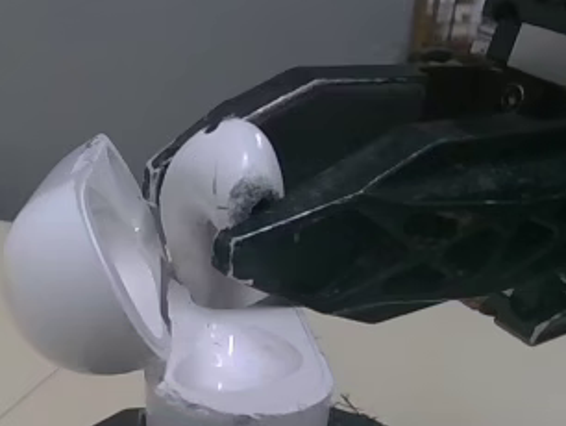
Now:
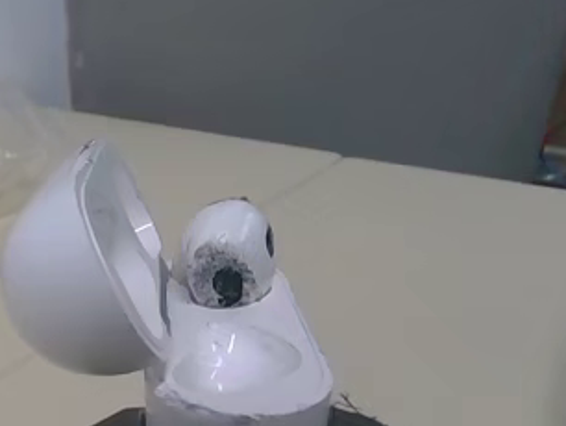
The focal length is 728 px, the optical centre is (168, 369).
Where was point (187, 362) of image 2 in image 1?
moved
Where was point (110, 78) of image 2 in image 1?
out of view
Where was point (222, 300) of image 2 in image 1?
moved
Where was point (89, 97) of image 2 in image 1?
out of view
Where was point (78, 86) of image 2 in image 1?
out of view
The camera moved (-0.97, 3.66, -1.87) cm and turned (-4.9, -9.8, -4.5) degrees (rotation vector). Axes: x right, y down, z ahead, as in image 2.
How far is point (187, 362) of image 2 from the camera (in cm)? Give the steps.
In image 1: it moved, so can't triangulate
Depth by eye ≈ 7.4 cm
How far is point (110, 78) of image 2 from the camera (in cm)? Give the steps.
In image 1: out of view, so can't triangulate
Depth by eye ≈ 87.3 cm
